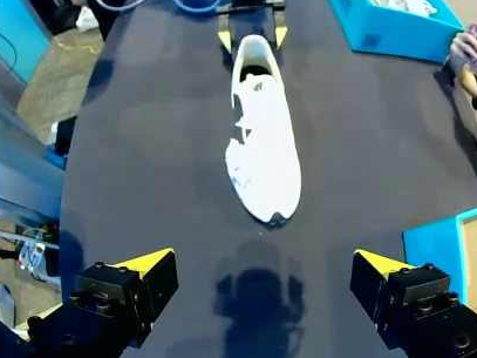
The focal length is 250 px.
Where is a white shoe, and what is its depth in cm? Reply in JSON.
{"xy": [263, 162], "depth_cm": 32.9}
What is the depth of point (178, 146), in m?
0.418
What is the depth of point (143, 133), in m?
0.426
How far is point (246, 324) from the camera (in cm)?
31.9
